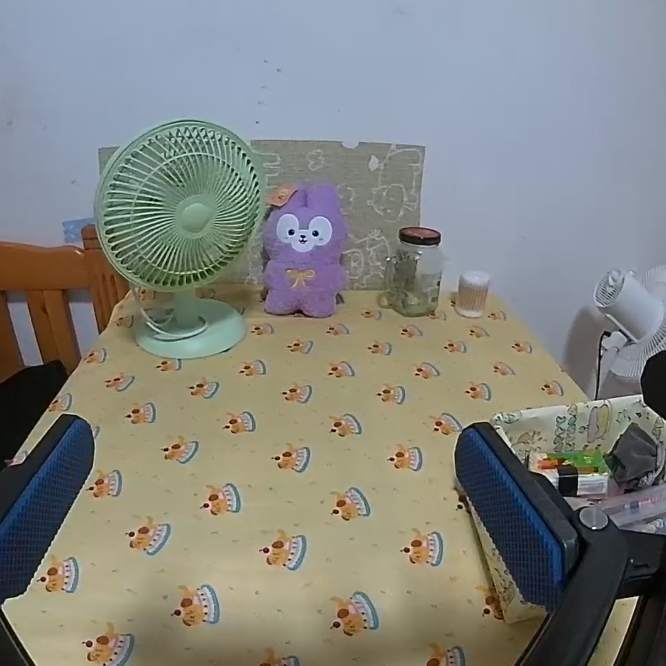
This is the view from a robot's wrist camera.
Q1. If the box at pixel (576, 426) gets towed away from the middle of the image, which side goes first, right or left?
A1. right

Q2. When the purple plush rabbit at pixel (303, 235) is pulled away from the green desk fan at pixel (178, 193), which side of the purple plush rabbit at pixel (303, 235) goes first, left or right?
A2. right

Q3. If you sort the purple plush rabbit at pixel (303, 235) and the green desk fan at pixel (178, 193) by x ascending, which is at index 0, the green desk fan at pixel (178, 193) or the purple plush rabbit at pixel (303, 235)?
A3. the green desk fan

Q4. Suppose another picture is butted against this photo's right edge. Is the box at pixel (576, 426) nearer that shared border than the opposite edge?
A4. yes

